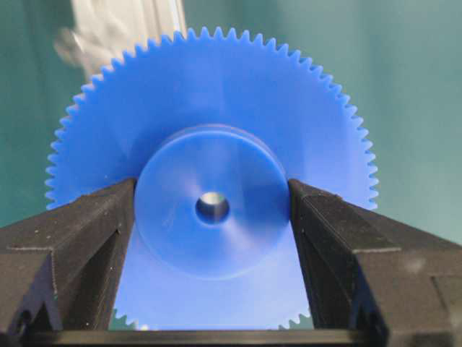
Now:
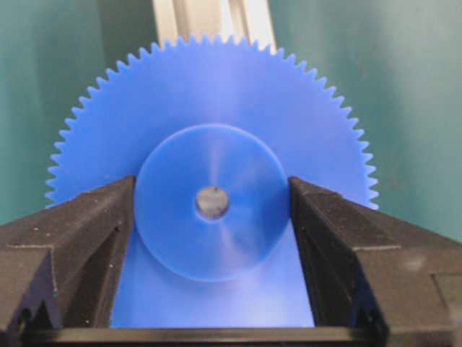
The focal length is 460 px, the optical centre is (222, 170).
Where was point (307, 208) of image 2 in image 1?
on the gripper
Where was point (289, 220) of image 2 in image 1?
moved
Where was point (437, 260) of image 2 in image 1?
on the gripper
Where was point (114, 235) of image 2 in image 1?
on the gripper
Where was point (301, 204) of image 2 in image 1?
on the gripper
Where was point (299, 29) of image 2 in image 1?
out of view
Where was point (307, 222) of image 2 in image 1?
on the gripper
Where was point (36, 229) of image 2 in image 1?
on the gripper
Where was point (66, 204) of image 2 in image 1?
on the gripper
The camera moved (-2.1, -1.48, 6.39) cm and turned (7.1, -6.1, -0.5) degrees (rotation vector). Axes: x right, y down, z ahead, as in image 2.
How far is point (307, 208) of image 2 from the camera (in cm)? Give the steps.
Match in image 1: it moves with the camera, so can't triangulate
Depth by eye ≈ 13.5 cm
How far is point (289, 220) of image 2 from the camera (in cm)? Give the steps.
Match in image 1: it moved, so can't triangulate
Depth by eye ≈ 15.6 cm
